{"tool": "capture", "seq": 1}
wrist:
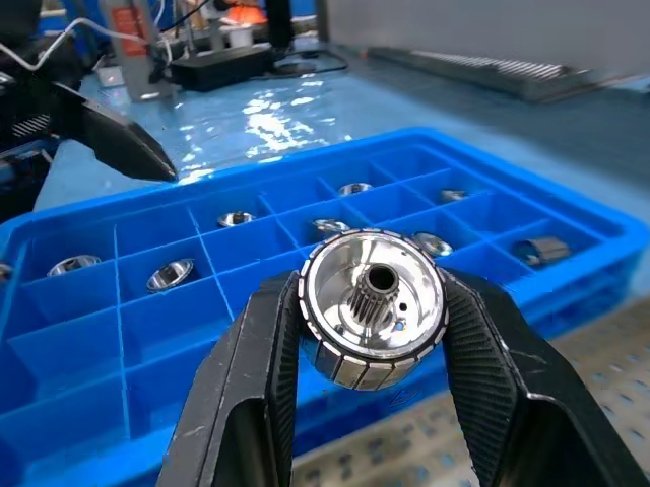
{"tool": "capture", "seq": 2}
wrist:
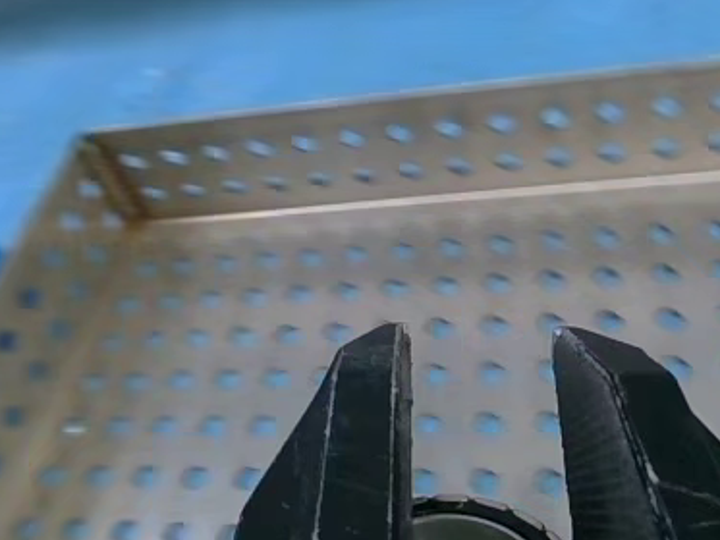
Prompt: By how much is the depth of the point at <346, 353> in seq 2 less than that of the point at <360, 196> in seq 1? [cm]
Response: 21 centimetres

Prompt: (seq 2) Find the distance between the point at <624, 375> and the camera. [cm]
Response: 8 centimetres

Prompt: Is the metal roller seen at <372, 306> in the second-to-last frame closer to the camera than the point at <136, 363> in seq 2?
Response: Yep

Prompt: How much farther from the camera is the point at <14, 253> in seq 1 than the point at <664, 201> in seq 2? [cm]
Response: 4 centimetres

